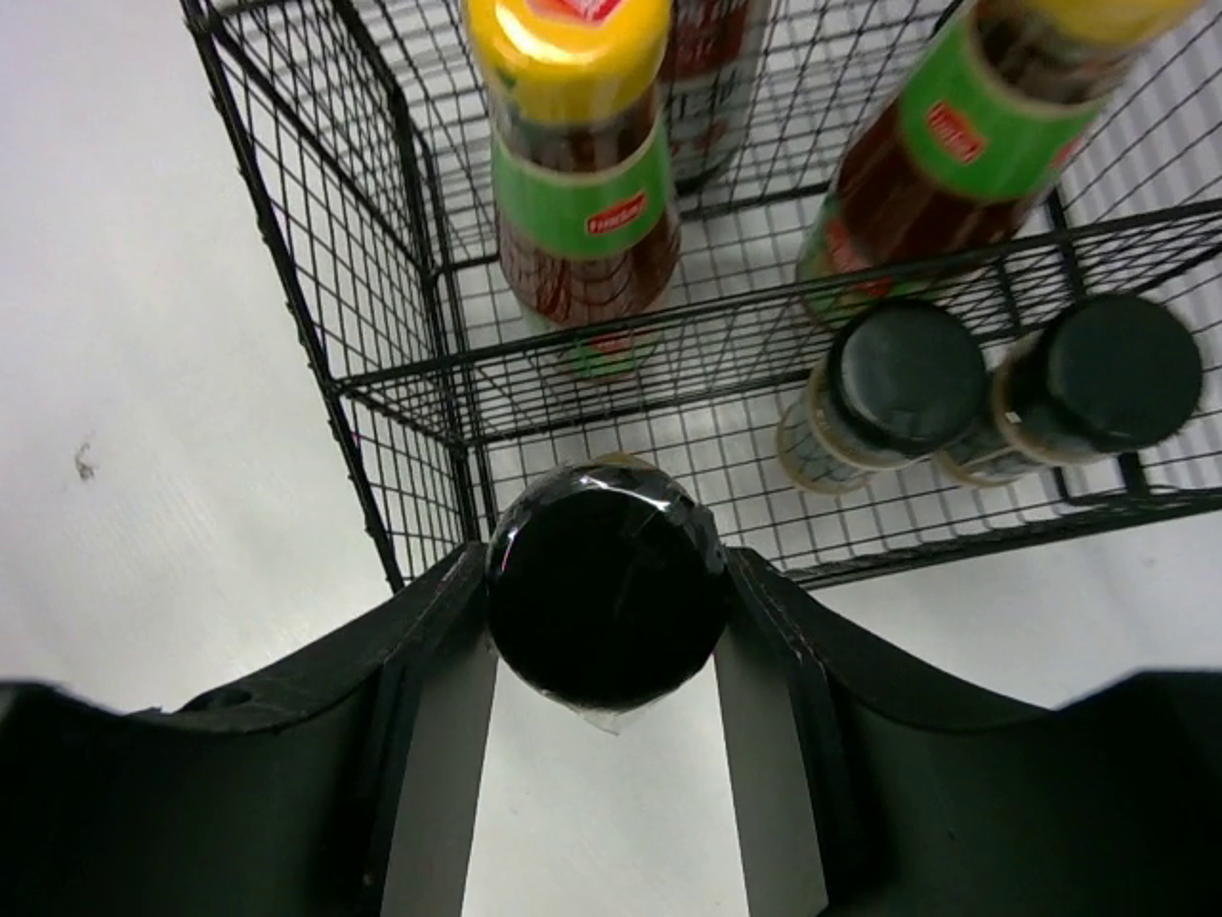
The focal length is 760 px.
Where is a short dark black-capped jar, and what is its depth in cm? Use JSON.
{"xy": [898, 390], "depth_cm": 18.8}
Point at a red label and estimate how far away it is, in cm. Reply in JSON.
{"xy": [951, 128], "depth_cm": 15.8}
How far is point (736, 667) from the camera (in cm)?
11.8
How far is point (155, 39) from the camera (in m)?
0.370
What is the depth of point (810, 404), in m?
0.224
